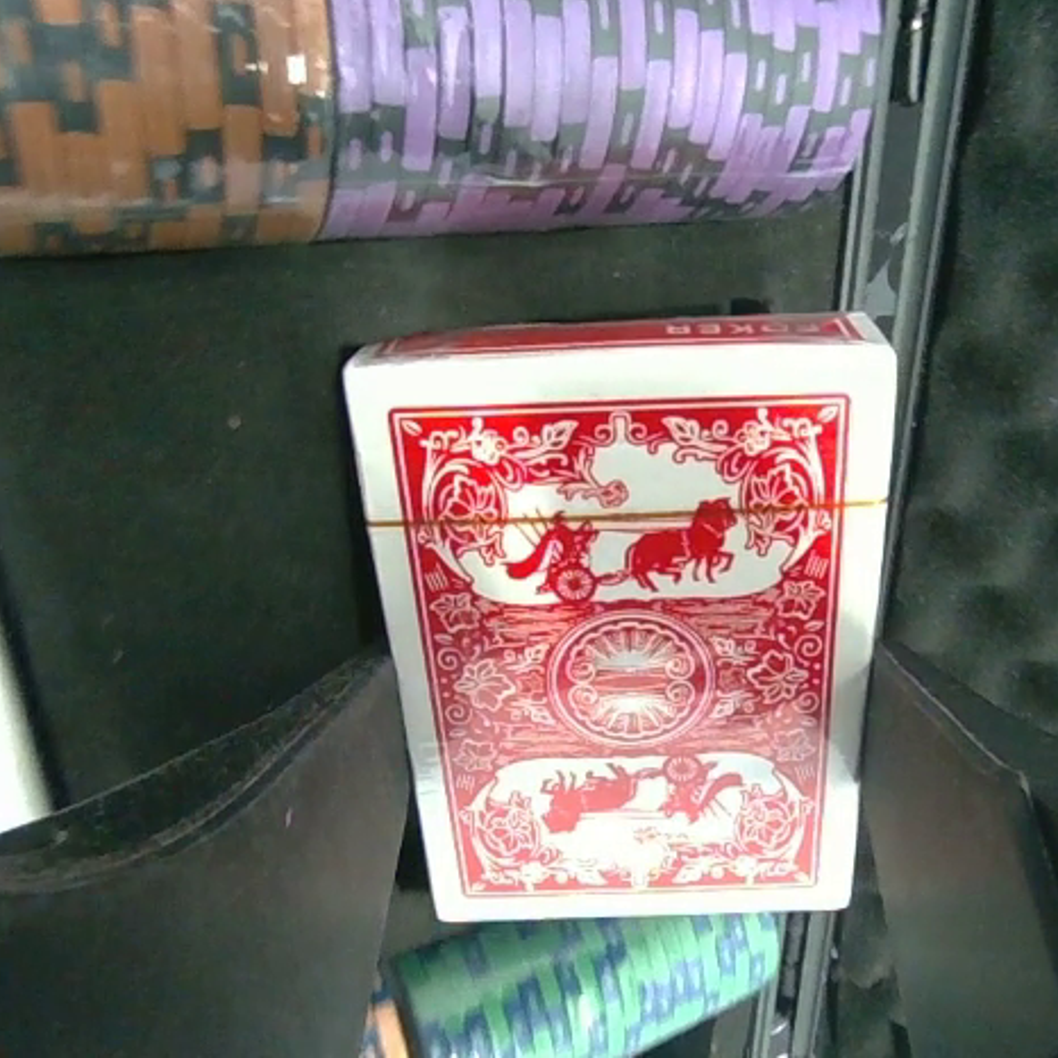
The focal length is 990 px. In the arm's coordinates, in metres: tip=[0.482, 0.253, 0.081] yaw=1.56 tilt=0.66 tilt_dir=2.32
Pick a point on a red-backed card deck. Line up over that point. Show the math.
Red-backed card deck: pixel (625, 473)
Going straight down, the gripper lands at: (599, 639)
Offset right in the image ≈ -0.004 m
Offset up in the image ≈ 0.034 m
Image right, in the arm's axes = (cos(yaw), sin(yaw)) = (cos(1.56), sin(1.56)) = (0.011, 1.000)
Image up, in the arm's axes = (-sin(yaw), cos(yaw)) = (-1.000, 0.011)
Move = offset right × image right + offset up × image up = -0.004 × (0.011, 1.000) + 0.034 × (-1.000, 0.011) = (-0.034, -0.004) m
Target = tip + move = (0.482, 0.253) + (-0.034, -0.004) = (0.448, 0.249) m
Length of the move = √((-0.034)² + (-0.004)²) = 0.034 m
Lined up before the move (within 0.02 m)? 0.034 ≥ 0.02, so no
